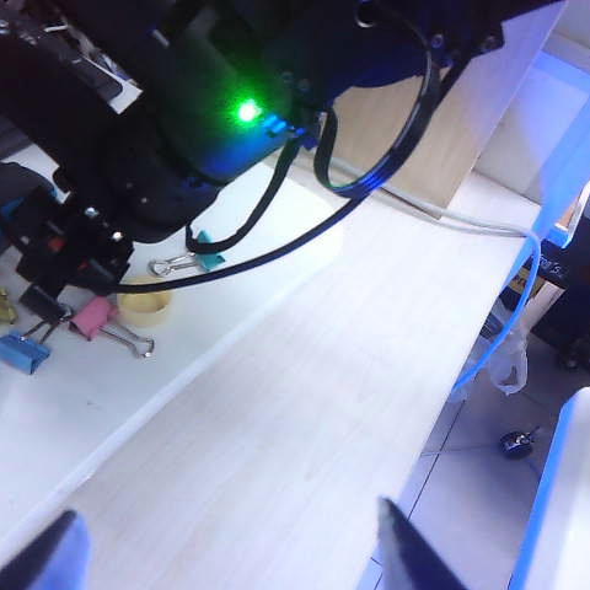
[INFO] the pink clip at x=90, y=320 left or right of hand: left
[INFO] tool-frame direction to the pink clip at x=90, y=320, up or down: down
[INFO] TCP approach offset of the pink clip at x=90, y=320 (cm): 21.5
